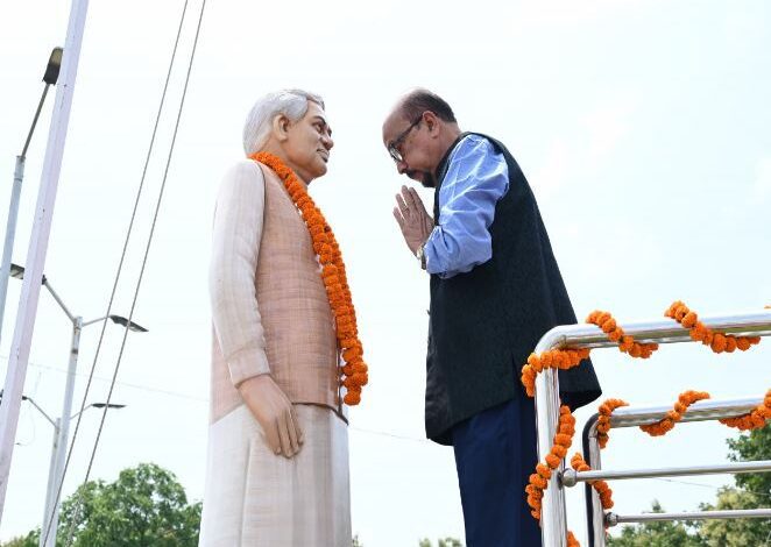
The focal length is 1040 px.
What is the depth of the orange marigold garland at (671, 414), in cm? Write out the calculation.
Opposite edges: (648, 435), (703, 391)
True size: about 18.7 cm
Size in the image = sqrt((703 - 648)^2 + (435 - 391)^2) = 70 px
Distance = focal length * true size / size in the image = 1040 * 18.7 / 70 = 277.8 cm
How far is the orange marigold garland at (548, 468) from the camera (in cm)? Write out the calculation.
Opposite edges: (571, 411), (530, 509)
True size: about 25.6 cm
Size in the image = sqrt((571 - 530)^2 + (509 - 411)^2) = 106 px
Distance = focal length * true size / size in the image = 1040 * 25.6 / 106 = 251.2 cm
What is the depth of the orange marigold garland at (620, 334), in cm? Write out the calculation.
Opposite edges: (588, 314), (651, 355)
True size: about 18.2 cm
Size in the image = sqrt((651 - 588)^2 + (355 - 314)^2) = 75 px
Distance = focal length * true size / size in the image = 1040 * 18.2 / 75 = 252.4 cm
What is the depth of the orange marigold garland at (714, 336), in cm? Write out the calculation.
Opposite edges: (665, 311), (748, 349)
True size: about 21.8 cm
Size in the image = sqrt((748 - 665)^2 + (349 - 311)^2) = 91 px
Distance = focal length * true size / size in the image = 1040 * 21.8 / 91 = 249.1 cm
